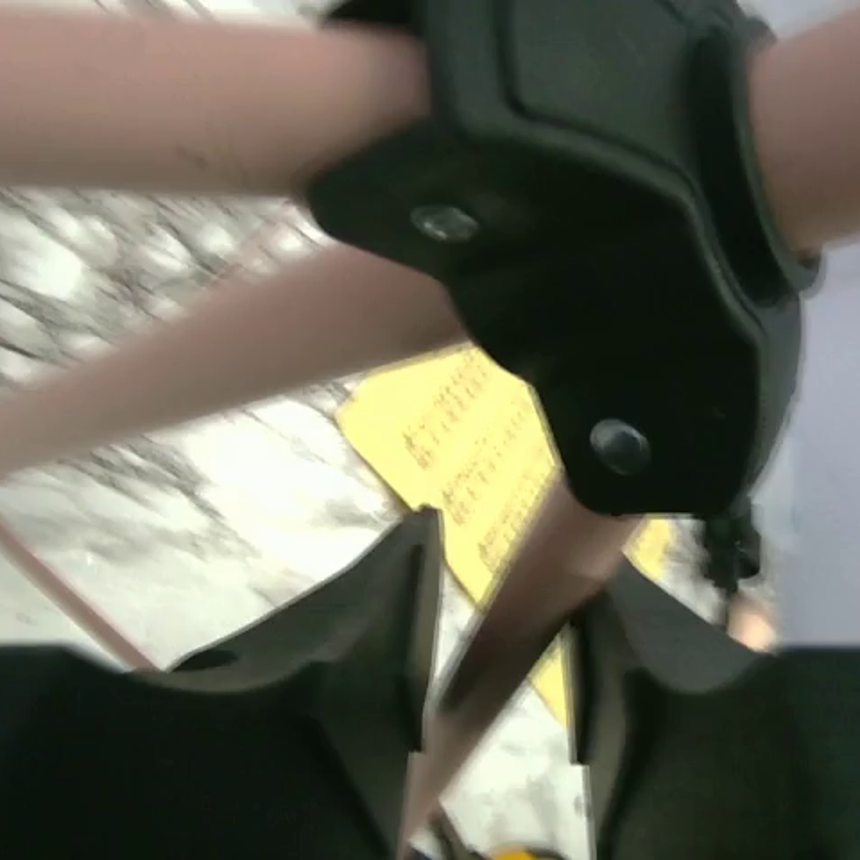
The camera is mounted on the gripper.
If x were measured leftward from the right edge, which of the black tripod hub located at (615, 235) and the image centre would have the higher x, the centre or the object?

the centre

Starting at the middle of the photo, does the path to the black tripod hub located at (615, 235) head away from or towards the right border?

towards

